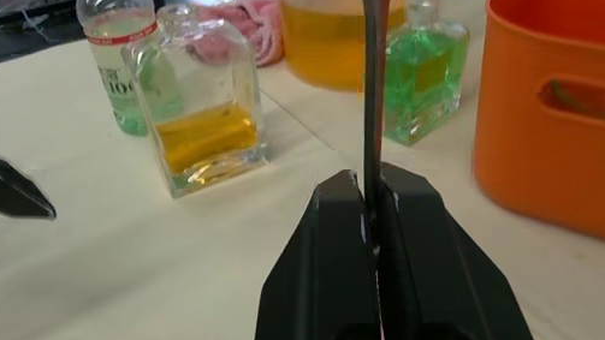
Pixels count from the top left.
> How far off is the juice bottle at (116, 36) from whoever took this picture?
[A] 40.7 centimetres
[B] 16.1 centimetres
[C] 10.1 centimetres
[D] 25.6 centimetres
A
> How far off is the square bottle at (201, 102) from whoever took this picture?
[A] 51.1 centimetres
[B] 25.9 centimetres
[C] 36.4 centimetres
C
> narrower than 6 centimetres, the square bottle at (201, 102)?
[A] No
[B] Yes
A
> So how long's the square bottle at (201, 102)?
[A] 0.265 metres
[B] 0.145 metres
B
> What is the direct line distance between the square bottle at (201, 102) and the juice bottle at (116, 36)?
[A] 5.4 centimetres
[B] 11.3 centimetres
B
